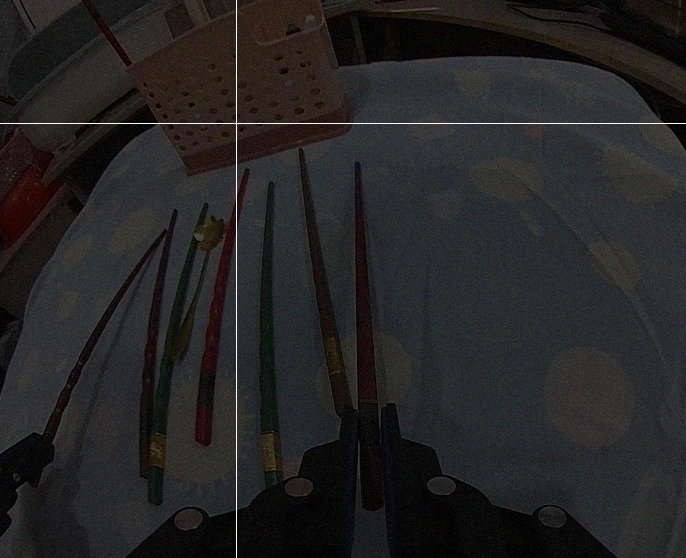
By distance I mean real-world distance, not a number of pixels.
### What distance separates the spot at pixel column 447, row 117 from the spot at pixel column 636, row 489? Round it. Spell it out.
thirty-one centimetres

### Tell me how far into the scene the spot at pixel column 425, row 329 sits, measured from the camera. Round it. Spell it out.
seventeen centimetres

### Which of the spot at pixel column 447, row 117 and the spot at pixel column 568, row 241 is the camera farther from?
the spot at pixel column 447, row 117

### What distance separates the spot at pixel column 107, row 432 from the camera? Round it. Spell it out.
eighteen centimetres

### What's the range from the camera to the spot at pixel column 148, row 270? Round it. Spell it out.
twenty-seven centimetres

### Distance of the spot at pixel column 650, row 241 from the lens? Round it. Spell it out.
sixteen centimetres

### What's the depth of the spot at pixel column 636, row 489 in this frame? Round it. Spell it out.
nine centimetres

